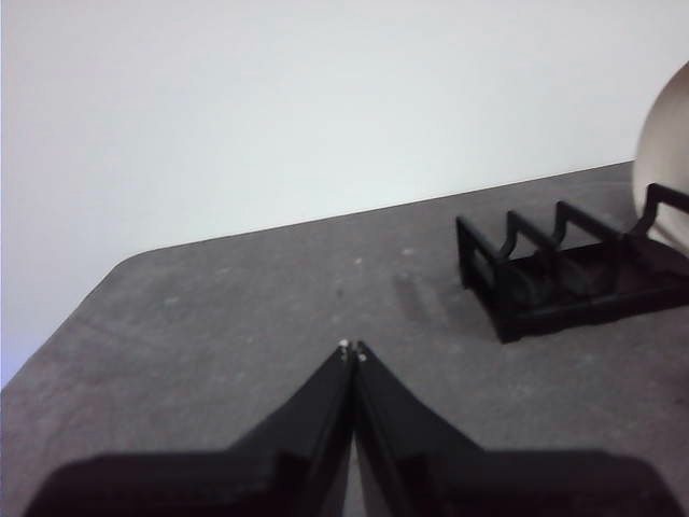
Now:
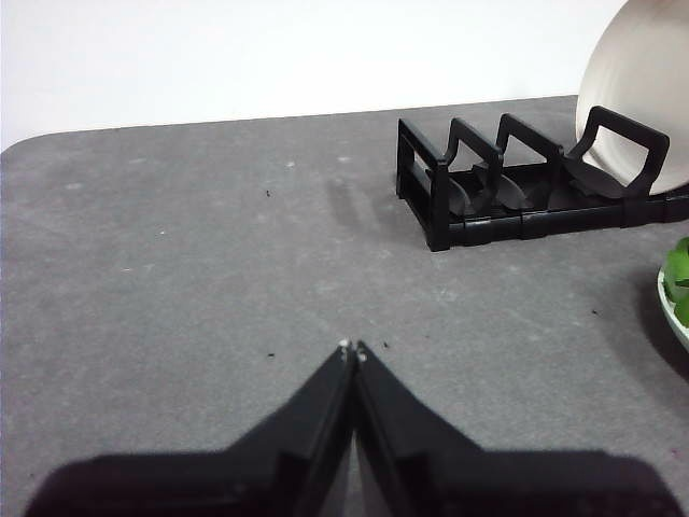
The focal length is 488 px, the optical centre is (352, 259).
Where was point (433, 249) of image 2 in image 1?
[503, 341]
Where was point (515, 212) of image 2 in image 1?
[582, 298]
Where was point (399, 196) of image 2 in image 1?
[465, 286]
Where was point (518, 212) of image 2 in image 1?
[585, 298]
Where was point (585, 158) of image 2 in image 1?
[649, 234]
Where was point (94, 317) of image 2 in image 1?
[196, 428]
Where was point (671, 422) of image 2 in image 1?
out of view
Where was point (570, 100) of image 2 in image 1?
[629, 167]
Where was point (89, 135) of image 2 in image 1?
[181, 249]
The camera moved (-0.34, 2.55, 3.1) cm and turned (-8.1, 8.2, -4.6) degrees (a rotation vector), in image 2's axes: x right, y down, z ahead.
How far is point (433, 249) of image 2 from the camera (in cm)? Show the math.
In image 1: (503, 341)
Lens distortion: small
Without the rotation = (503, 341) rotated by (8.1, -8.2, 4.6) degrees = (424, 278)
Parallax in y = 278 - 249 = 29 px
Pixels from centre = 278 - 259 = 19 px
Depth = (focal length · move down - pixels from centre · move ahead) / parallax = (488 · 2.55 - 19 · 3.1) / 29 = (1244.4 - 58.9) / 29 = 1185.5 / 29 = 40.9 cm
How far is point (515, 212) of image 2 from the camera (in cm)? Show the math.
In image 1: (582, 298)
Lens distortion: small
Without the rotation = (582, 298) rotated by (8.1, -8.2, 4.6) degrees = (500, 243)
Parallax in y = 243 - 212 = 31 px
Pixels from centre = 243 - 259 = -16 px
Depth = (focal length · move down - pixels from centre · move ahead) / parallax = (488 · 2.55 - (-16) · 3.1) / 31 = (1244.4 - (-49.6)) / 31 = 1294 / 31 = 41.7 cm
